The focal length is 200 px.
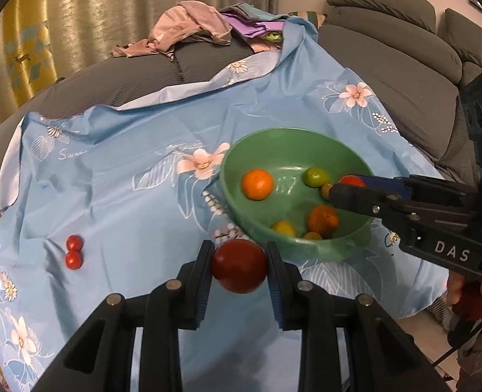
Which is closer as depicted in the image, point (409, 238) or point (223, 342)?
point (409, 238)

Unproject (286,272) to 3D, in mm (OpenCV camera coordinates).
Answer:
(21, 35, 87)

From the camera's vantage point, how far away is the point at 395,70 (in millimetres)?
472

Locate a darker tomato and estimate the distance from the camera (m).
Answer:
(239, 266), 0.096 m

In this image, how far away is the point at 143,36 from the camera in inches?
25.42

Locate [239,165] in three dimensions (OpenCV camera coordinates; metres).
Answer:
(-0.003, -0.043, 0.284)

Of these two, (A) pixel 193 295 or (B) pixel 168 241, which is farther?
(B) pixel 168 241

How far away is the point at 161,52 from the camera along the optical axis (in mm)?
464

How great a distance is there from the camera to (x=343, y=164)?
285 mm

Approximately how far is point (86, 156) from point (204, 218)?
0.381 metres

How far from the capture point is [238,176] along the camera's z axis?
11.30 inches

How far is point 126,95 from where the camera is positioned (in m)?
0.440

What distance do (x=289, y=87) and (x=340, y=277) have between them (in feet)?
1.979

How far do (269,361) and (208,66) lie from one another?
69.2cm

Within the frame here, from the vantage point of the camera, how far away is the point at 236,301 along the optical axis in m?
0.200

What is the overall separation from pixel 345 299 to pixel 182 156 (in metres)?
0.310

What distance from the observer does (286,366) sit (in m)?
0.147

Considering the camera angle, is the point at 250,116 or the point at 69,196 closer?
the point at 69,196
